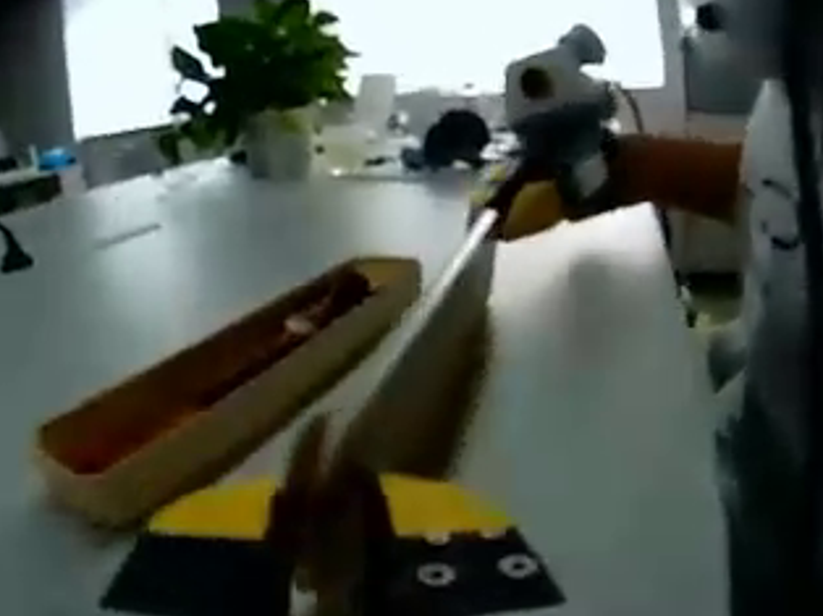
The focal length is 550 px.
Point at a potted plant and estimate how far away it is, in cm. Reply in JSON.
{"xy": [279, 58], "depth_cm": 104.6}
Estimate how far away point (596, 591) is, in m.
0.107
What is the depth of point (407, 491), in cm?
10.7
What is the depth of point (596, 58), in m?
0.361
